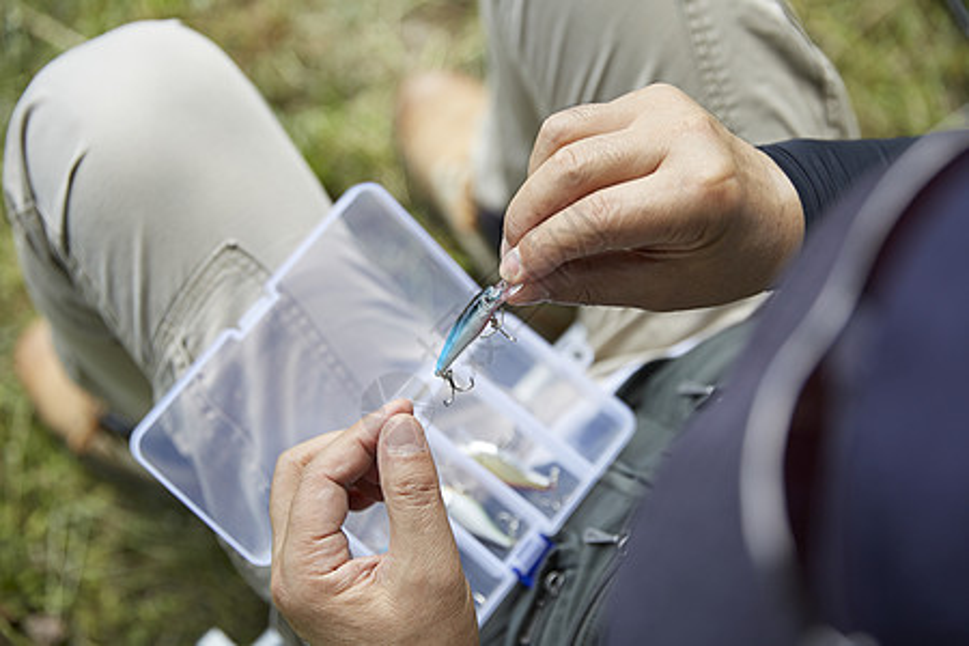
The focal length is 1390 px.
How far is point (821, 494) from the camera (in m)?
0.427
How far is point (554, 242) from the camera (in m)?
0.548
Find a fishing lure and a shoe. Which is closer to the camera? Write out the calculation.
Fishing lure: at (472, 330), depth ≈ 60.4 cm
Shoe: at (444, 153), depth ≈ 94.1 cm
Compare the depths: 60.4 < 94.1
Answer: fishing lure
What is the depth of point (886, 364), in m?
0.423
